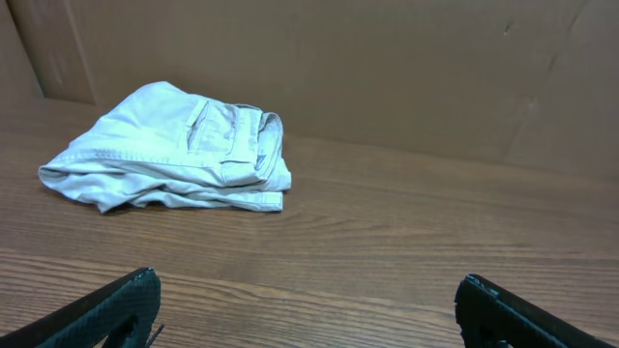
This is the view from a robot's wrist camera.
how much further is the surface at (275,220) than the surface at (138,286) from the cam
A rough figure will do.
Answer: I'd say 30 cm.
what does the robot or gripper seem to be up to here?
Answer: it looks like it's getting ready to handle or fold a piece of clothing on a wooden surface.
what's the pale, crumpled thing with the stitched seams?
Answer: a folded-up piece of clothing
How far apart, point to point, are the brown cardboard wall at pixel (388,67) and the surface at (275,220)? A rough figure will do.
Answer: Just about 34 cm.
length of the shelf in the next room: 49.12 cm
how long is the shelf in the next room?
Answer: the shelf in the next room is 49.12 cm long.
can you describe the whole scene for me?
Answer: a pale, crumpled piece of clothing lies on a brown wood-grain surface, towards the left. behind it is a plain brownish panel, and two dark gripper fingers poke in from the bottom corners. the rest of the surface is mostly empty.
